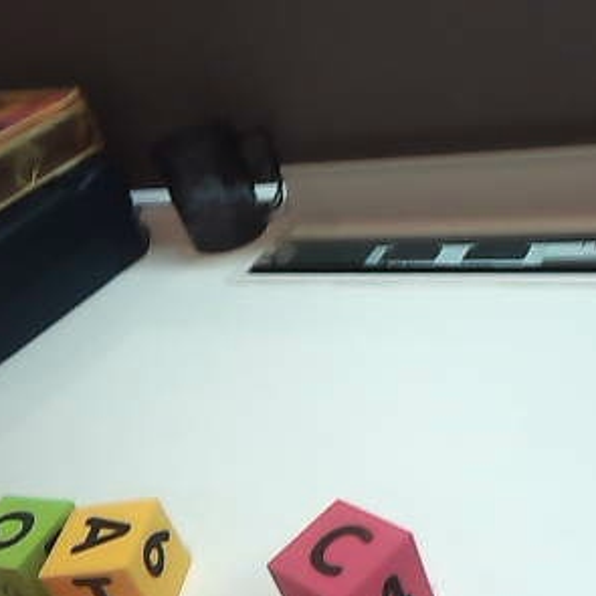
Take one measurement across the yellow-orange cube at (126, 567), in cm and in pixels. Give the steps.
Real size ≈ 7.7 cm
Endpoints: (39, 576), (188, 561)
Size in the image = √((188 − 39)² + (576 − 561)²) = 150 px
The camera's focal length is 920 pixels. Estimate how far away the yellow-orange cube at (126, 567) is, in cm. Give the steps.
Depth = focal length × real size ÷ size in the image = 920 × 7.7 ÷ 150 = 47.2 cm
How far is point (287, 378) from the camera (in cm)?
65.1
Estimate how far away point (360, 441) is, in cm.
57.3
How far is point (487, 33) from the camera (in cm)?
70.0
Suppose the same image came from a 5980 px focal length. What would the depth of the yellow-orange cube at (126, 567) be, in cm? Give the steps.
Depth = focal length × real size ÷ size in the image = 5980 × 7.7 ÷ 150 = 307.0 cm
